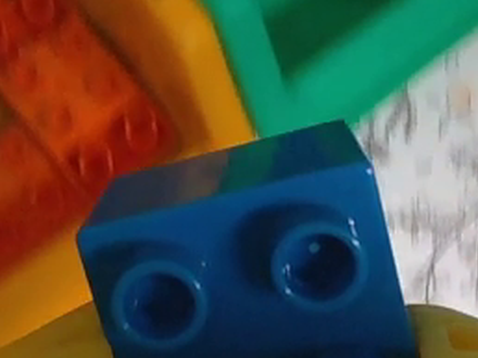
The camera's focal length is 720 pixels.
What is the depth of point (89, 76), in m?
0.210
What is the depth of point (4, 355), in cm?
7.7
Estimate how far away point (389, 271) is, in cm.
7.4
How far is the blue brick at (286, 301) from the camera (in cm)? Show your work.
Actual size ≈ 3.1 cm
Edge pixels: (112, 345), (394, 274)
Size in the image = √((394 - 112)² + (345 - 274)²) = 291 px
Depth = focal length × actual size / size in the image = 720 × 3.1 / 291 = 7.7 cm
